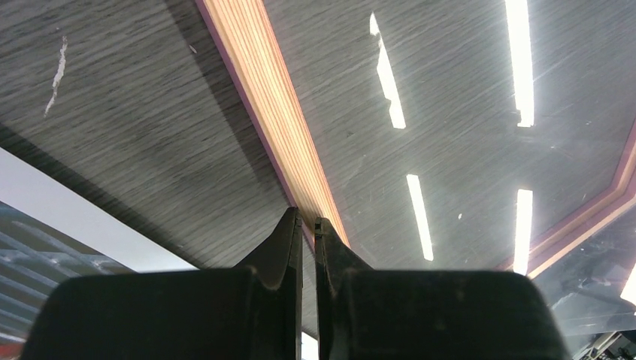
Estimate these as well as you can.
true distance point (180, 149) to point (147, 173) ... 1.6 centimeters.
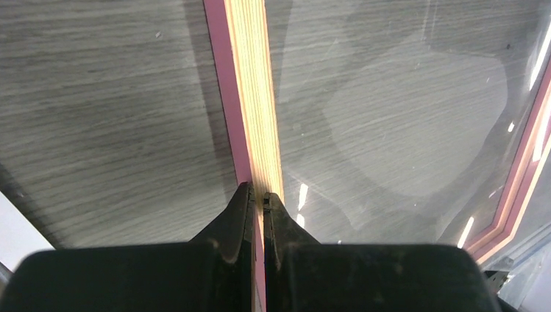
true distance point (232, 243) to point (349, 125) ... 12.7 centimeters.
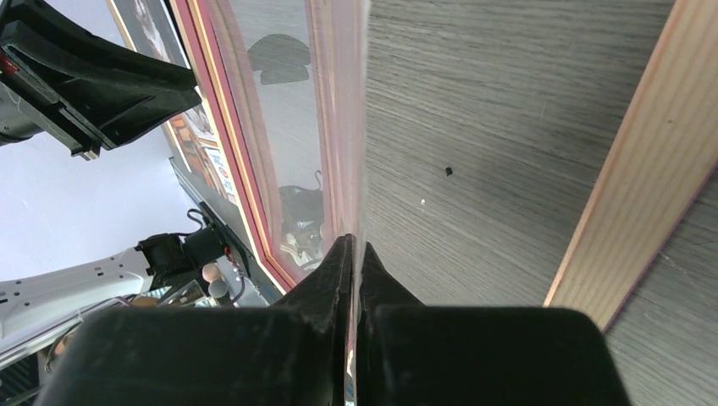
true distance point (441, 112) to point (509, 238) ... 5.6 centimeters.
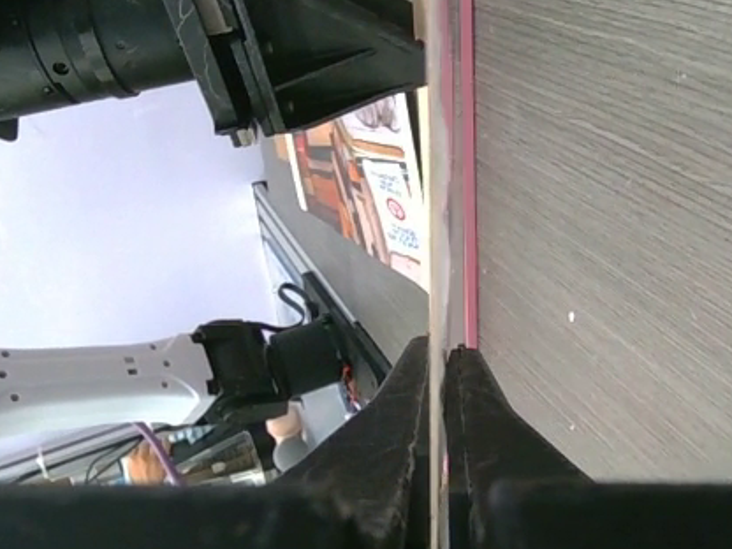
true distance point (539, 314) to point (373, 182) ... 19.2 centimeters.
